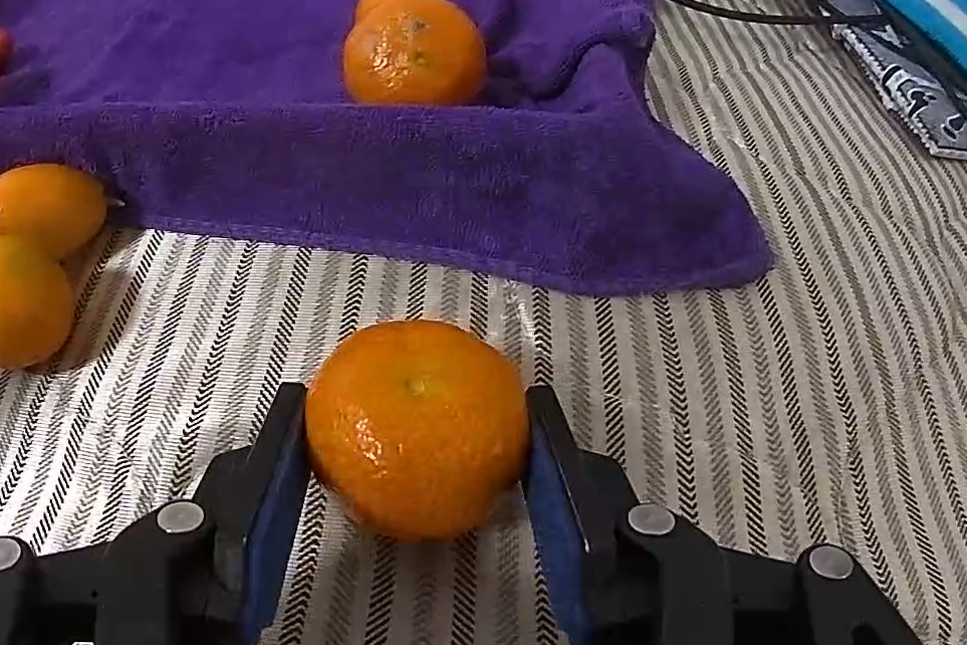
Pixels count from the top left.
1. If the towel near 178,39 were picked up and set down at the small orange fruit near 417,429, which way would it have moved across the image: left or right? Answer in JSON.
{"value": "right"}
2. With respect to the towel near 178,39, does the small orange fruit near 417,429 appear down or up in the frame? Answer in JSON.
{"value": "down"}
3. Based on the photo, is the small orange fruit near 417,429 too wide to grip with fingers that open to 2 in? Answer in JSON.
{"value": false}
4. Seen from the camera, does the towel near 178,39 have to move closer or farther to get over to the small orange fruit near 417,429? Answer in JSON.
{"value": "closer"}
